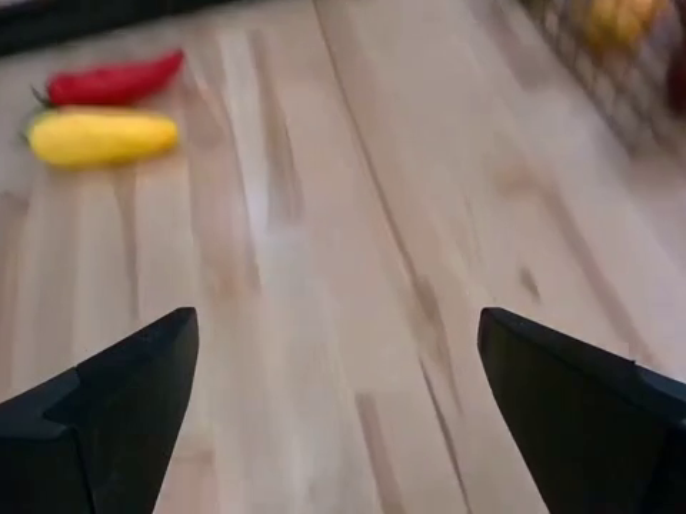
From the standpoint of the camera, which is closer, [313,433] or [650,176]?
[313,433]

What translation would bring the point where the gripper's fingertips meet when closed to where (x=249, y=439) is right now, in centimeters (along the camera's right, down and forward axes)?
(-5.7, 8.9, 16.0)

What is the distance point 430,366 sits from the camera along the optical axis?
0.287m

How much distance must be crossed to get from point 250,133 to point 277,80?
0.212 ft

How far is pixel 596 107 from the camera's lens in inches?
14.86

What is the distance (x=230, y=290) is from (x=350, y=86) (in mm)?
210

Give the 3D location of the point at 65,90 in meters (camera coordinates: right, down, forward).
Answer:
(-0.240, -0.144, 0.381)

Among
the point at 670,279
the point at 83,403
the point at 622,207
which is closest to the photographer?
the point at 83,403

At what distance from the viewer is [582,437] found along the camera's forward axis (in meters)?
0.078

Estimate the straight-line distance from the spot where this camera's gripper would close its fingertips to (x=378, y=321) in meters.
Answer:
0.194

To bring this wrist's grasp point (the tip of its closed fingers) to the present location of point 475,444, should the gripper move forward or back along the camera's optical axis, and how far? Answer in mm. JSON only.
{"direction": "forward", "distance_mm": 156}

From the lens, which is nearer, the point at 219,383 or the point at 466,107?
the point at 219,383

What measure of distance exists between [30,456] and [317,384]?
0.243m

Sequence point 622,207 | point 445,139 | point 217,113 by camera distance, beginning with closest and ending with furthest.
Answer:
point 622,207
point 445,139
point 217,113

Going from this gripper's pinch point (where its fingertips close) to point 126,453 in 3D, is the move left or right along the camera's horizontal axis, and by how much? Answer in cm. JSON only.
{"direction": "left", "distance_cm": 3.6}

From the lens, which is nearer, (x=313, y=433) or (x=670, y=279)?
(x=313, y=433)

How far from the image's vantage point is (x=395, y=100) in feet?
1.291

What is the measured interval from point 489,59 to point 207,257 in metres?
0.293

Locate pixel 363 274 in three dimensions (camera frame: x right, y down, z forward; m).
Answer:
(0.013, 0.012, 0.318)

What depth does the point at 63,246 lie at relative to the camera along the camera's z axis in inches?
13.39

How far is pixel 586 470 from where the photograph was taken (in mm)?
77

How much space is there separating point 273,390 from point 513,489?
0.467 feet

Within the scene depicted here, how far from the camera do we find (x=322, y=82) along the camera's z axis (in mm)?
409

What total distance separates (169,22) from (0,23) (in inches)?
7.14

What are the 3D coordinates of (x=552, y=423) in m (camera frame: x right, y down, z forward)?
(0.037, 0.029, 0.085)

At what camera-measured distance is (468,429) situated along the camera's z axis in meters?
0.269

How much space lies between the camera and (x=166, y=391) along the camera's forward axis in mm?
85
